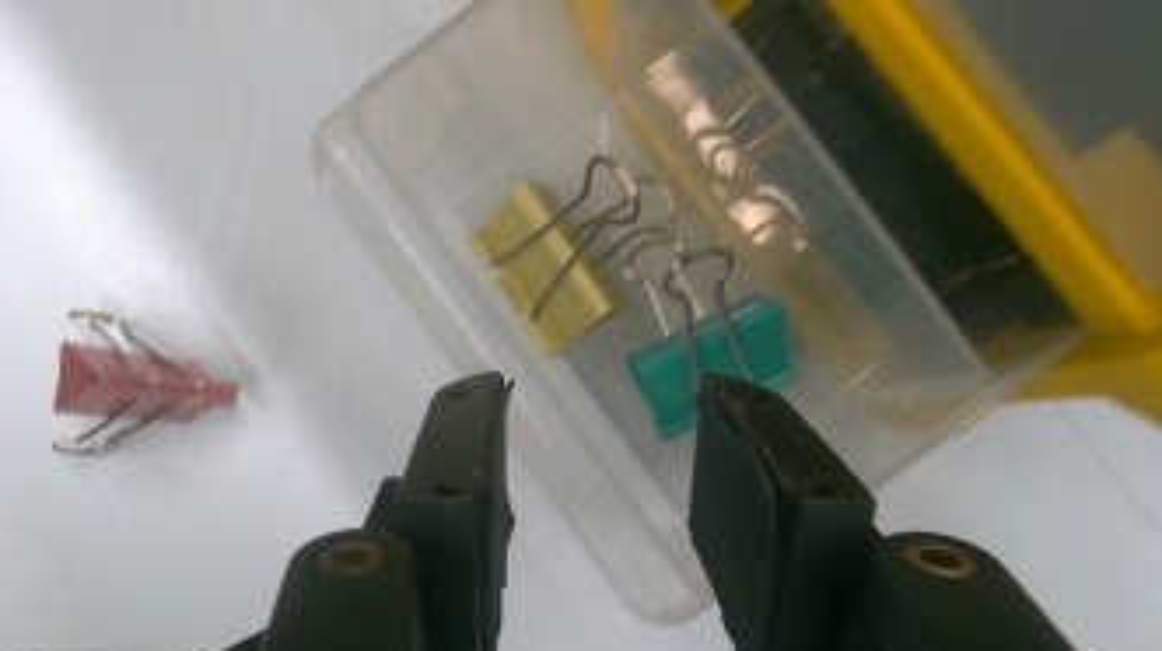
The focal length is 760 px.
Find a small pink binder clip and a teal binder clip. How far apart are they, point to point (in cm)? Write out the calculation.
Small pink binder clip: at (127, 386), depth ≈ 20.5 cm
Teal binder clip: at (736, 341), depth ≈ 20.2 cm
Offset across the image ≈ 16.4 cm
Depth offset = 20.5 - 20.2 = 0.3 cm
Distance = √(offset across the image² + depth offset²) = √(16.4² + 0.3²) = 16.4 cm
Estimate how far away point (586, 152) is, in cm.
24.7
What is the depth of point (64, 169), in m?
0.250
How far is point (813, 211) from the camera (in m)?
0.170
